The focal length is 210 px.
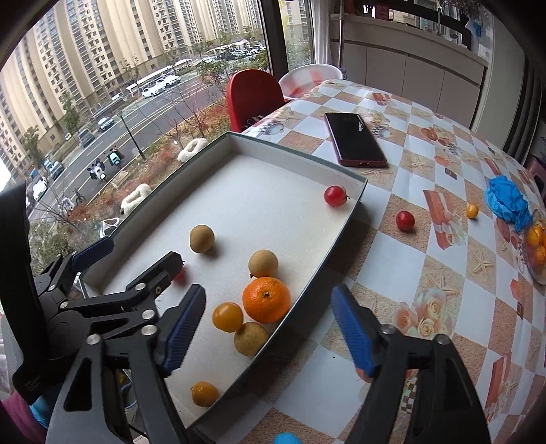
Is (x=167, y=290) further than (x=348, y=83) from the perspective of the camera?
No

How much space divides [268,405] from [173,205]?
0.248 m

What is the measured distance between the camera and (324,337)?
6.02 inches

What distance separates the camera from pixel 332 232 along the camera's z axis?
20.5 cm

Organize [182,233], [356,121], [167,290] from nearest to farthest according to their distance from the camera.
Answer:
[167,290] → [182,233] → [356,121]

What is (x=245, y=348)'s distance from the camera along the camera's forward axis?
135 millimetres

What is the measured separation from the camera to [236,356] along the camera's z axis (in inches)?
5.84

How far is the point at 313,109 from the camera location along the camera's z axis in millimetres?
368

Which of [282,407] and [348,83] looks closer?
[282,407]

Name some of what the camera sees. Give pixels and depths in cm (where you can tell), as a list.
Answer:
- red fruit (335, 195): 20.9 cm
- yellow-orange fruit (228, 317): 13.9 cm
- large orange (266, 300): 14.5 cm
- tan fruit (251, 338): 13.7 cm
- shallow white tray (345, 219)

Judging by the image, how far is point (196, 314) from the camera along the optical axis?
9.9 cm

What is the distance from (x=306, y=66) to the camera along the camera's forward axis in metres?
0.962

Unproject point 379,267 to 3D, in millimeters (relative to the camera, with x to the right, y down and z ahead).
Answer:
(107, 33, 179)

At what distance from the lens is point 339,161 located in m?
0.265

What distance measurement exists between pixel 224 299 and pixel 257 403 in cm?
9.7

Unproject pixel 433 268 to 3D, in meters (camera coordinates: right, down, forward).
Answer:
(0.171, 0.036, 0.166)

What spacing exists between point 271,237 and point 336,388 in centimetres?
15.2

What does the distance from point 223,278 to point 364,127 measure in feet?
1.073
